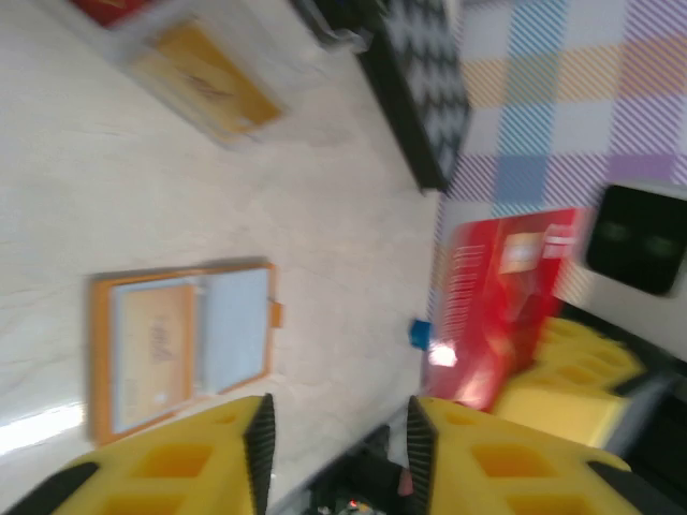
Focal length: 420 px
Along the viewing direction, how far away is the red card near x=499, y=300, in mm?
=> 117 mm
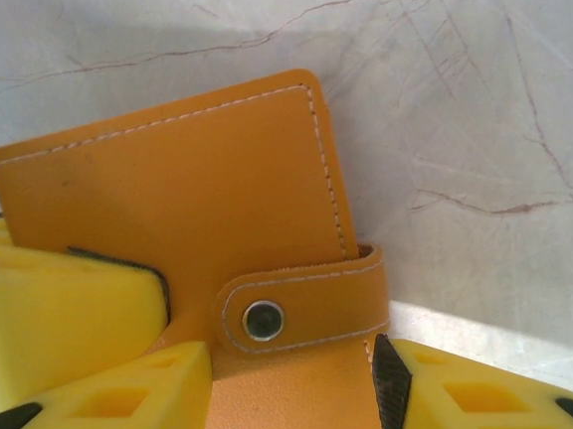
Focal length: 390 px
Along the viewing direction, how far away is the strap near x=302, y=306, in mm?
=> 89 mm
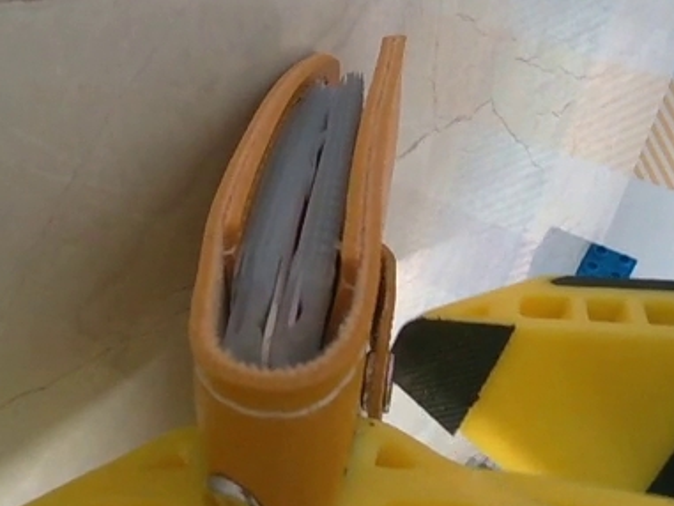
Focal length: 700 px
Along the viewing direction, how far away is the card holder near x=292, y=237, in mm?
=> 75 mm
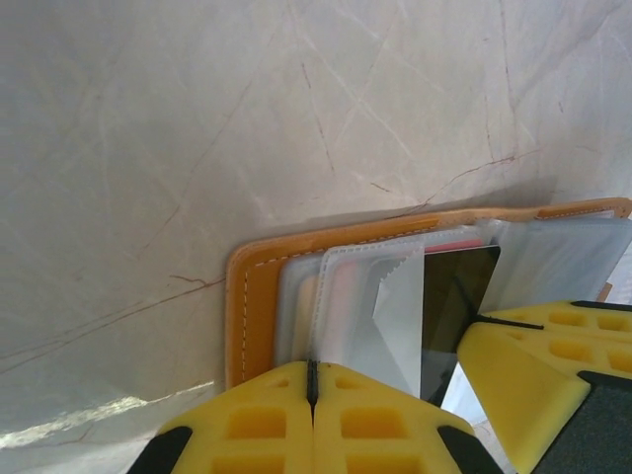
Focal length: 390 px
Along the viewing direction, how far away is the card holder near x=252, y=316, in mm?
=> 83 mm
